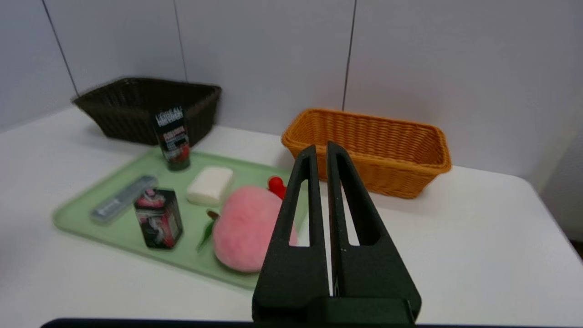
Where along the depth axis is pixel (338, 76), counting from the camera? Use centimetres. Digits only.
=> 63.0
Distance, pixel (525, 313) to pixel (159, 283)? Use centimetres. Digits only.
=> 44.4
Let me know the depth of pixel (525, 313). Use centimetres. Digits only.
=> 35.0
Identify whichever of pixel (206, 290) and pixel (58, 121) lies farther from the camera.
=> pixel (58, 121)
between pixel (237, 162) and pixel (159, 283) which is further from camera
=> pixel (237, 162)
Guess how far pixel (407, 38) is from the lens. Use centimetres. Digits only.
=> 55.2
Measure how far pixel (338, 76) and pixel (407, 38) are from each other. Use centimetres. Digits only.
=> 15.0
